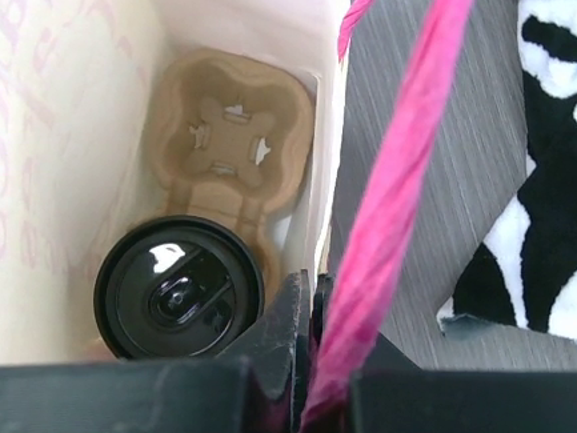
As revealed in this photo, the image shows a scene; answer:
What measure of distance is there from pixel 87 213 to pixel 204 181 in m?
0.088

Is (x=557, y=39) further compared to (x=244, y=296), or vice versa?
(x=557, y=39)

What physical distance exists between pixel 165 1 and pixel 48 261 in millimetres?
157

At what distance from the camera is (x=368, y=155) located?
393 mm

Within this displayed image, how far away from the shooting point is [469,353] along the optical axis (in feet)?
1.179

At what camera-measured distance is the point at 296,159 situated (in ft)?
1.185

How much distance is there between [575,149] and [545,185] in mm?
29

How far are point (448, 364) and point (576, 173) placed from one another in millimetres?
155

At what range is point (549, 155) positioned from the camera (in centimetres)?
32.7

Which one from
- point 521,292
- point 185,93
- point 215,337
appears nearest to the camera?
point 215,337

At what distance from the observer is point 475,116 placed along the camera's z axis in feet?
1.268

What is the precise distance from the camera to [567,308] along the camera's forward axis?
31.0cm

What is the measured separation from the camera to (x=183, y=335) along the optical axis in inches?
10.72

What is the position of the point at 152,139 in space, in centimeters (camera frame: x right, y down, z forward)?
(-8.9, -5.1, 35.2)

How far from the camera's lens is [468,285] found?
0.347 meters

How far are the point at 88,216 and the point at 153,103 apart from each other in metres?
0.094

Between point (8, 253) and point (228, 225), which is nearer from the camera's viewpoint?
point (8, 253)

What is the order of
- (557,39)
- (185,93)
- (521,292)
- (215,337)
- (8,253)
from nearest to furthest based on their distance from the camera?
(8,253)
(215,337)
(557,39)
(521,292)
(185,93)

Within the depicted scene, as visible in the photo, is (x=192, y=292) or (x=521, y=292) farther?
(x=521, y=292)

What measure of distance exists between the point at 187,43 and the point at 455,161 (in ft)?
0.677

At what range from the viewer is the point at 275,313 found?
11.2 cm

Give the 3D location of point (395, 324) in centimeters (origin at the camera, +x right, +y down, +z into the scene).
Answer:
(7.7, 7.8, 37.1)

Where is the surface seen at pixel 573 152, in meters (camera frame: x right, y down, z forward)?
(0.178, -0.040, 0.312)
